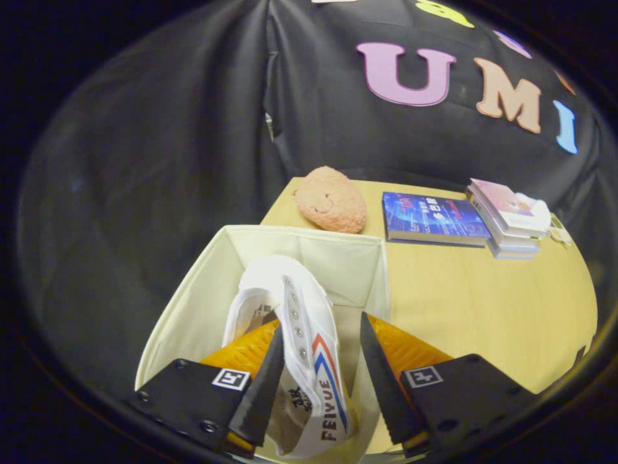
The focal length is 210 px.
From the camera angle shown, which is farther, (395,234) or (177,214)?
(177,214)

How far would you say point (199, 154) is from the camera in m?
0.499

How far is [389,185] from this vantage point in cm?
63.8

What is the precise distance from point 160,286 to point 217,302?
384 millimetres

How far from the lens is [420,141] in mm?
589

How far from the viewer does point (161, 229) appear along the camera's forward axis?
45.3 centimetres

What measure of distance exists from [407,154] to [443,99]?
0.284 meters

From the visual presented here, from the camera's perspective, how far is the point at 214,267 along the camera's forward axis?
227mm

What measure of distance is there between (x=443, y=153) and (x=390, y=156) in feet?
0.657

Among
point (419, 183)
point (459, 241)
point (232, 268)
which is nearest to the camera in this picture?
point (232, 268)

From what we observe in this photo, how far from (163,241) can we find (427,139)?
87.7 cm

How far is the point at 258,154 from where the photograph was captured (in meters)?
0.654

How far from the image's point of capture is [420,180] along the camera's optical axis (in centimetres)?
69.1

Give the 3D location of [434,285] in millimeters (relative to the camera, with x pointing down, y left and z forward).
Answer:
(112, -227, 324)

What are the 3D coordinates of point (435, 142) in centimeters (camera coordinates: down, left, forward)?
(-36.3, -42.2, 56.9)

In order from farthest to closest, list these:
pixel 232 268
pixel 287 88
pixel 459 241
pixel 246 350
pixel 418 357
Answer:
pixel 287 88
pixel 459 241
pixel 232 268
pixel 246 350
pixel 418 357

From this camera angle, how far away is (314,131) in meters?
0.654

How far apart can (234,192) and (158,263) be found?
34.4cm

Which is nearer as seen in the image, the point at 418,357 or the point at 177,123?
the point at 418,357

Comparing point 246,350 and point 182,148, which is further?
point 182,148

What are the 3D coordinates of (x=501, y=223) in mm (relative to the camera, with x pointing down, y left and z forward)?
(-27, -430, 330)

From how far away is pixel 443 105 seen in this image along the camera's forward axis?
0.462m

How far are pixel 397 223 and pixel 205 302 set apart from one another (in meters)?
0.385
